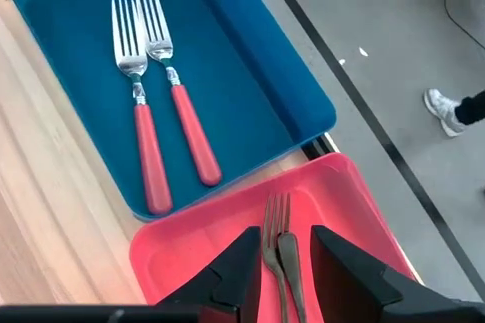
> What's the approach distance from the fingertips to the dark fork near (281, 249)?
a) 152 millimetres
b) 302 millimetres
a) 152 millimetres
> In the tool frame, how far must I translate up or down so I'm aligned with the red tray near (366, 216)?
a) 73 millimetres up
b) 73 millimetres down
b) 73 millimetres down
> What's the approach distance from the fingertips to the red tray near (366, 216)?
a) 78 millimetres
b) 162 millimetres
b) 162 millimetres
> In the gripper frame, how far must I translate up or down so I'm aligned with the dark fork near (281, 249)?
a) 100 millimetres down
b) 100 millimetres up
a) 100 millimetres down
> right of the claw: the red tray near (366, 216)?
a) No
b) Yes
b) Yes
